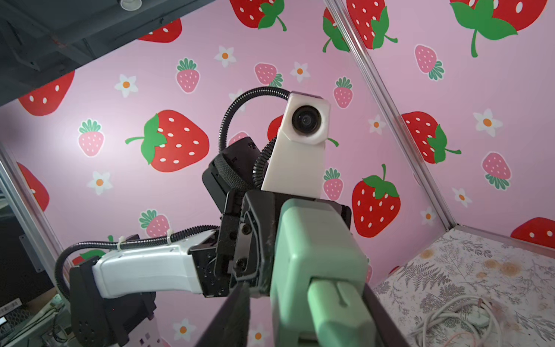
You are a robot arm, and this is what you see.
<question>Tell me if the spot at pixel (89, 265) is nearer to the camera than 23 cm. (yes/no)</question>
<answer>no</answer>
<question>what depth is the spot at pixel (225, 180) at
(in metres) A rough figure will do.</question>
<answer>0.28 m</answer>
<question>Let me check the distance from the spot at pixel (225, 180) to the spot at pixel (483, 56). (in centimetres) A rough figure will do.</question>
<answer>54 cm</answer>
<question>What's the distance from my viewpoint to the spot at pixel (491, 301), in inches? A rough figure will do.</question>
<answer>19 in</answer>
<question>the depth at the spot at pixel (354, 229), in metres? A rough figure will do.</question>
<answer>0.80 m</answer>
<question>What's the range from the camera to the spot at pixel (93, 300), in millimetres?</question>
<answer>385 mm</answer>
